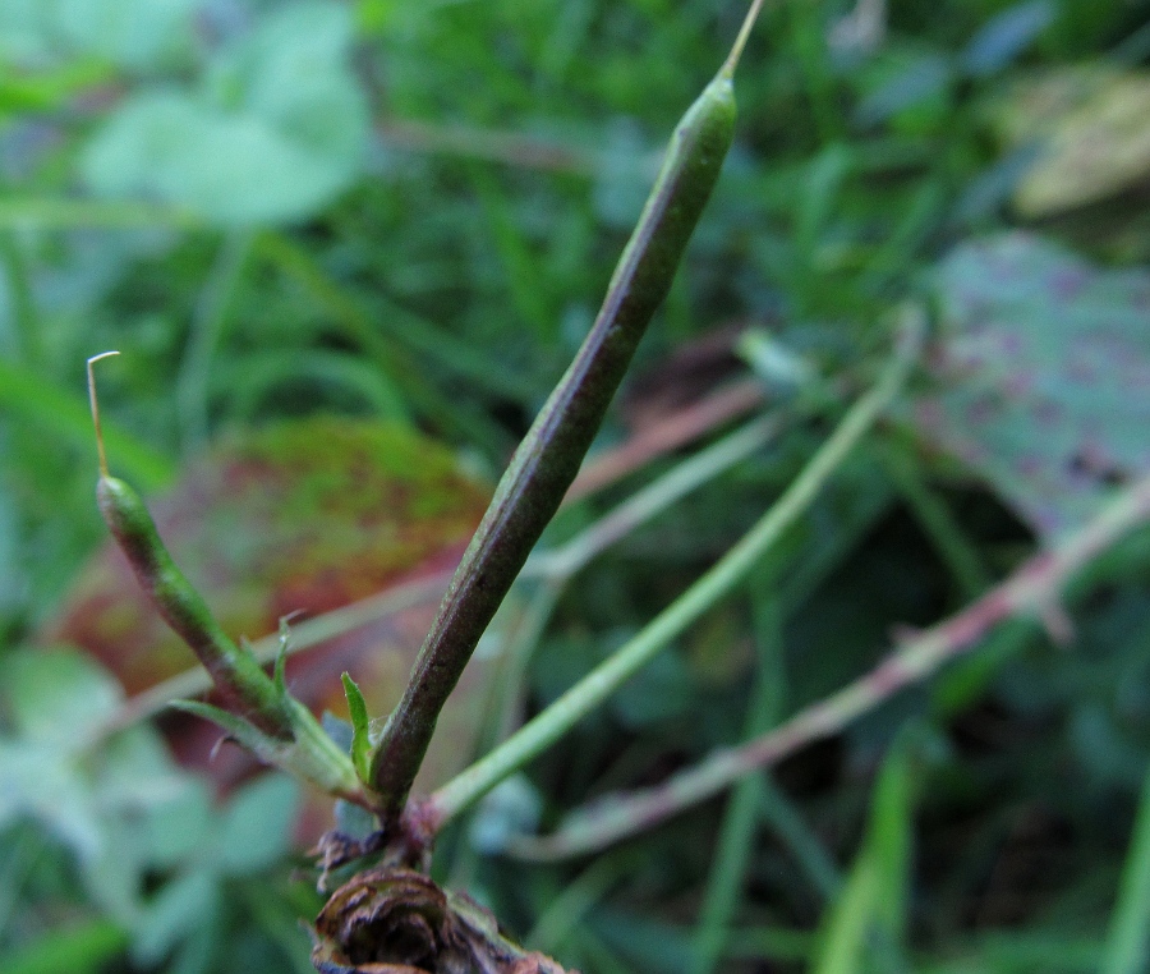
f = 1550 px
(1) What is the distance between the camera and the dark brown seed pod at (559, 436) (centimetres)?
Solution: About 5.2 cm.
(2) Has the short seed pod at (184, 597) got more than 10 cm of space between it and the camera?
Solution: No.
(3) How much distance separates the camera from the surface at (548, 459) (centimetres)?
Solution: About 5.3 cm.
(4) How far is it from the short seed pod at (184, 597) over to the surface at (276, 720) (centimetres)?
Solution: About 0.6 cm.
